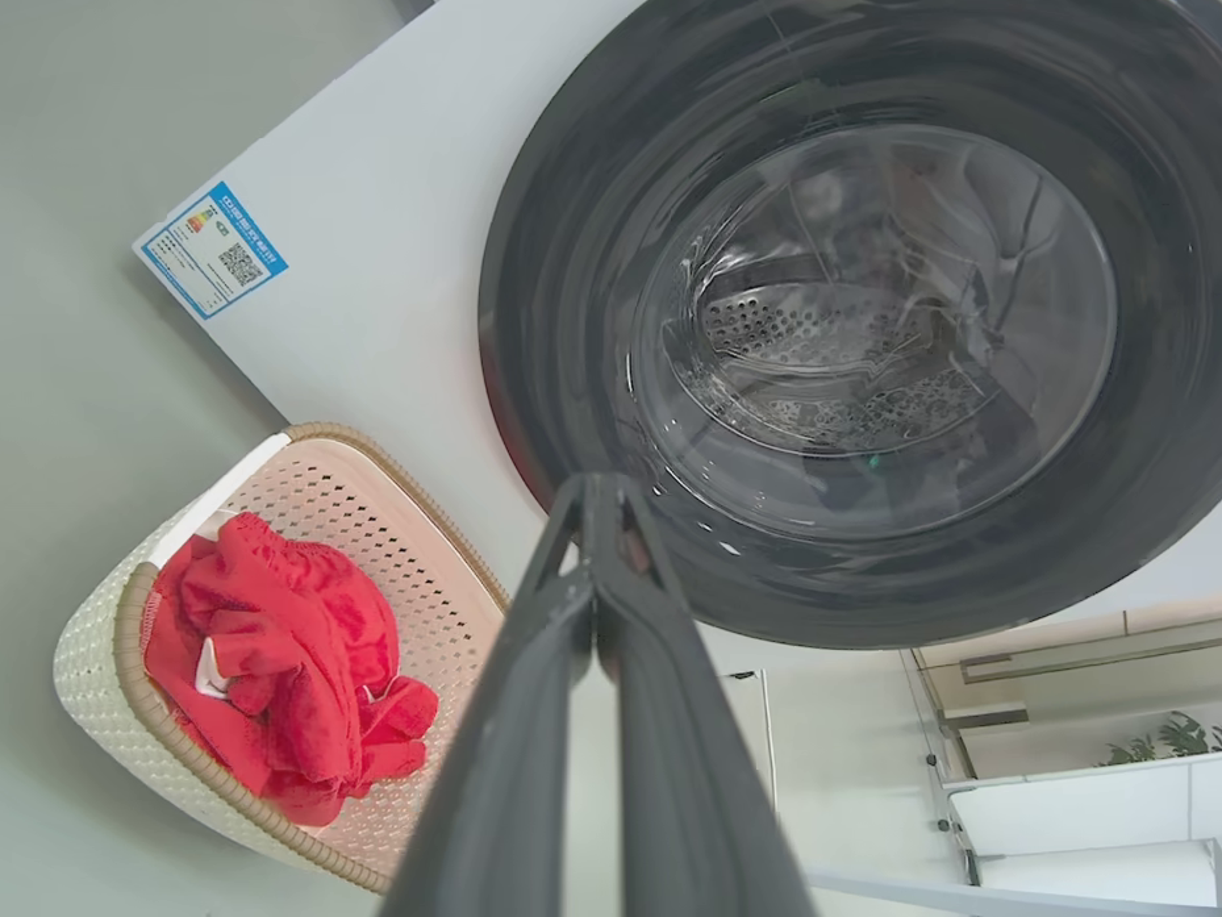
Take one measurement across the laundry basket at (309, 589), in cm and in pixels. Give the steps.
Actual span ≈ 25.4 cm
Opposite edges: (196, 817), (379, 450)
Apparent span = √((379 - 196)² + (817 - 450)²) = 410 px
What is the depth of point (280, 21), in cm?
75.0
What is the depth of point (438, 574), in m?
0.527
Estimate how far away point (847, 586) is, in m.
0.521
